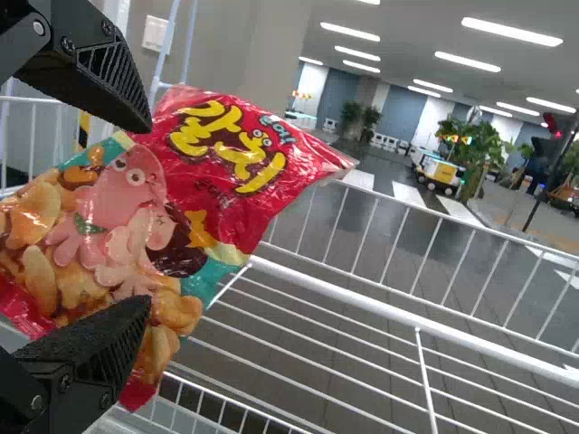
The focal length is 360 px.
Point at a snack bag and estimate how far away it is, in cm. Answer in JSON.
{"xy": [159, 212], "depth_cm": 20.8}
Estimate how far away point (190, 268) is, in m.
0.205
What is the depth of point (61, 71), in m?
0.126
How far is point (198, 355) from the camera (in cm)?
46.2
